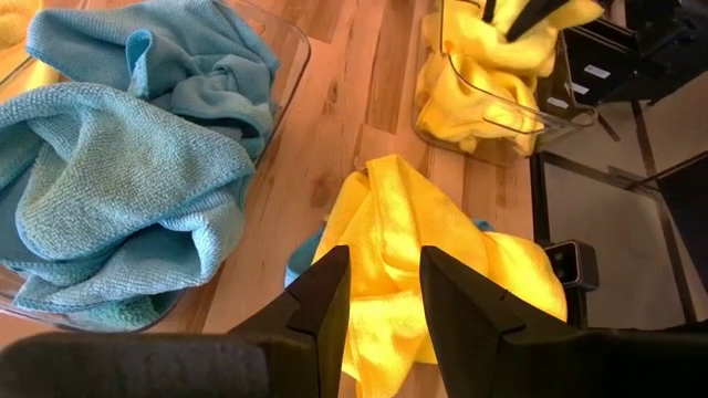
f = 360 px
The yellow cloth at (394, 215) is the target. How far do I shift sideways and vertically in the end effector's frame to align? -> 2.3 cm to the right / 6.7 cm down
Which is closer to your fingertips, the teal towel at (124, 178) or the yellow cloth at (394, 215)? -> The teal towel
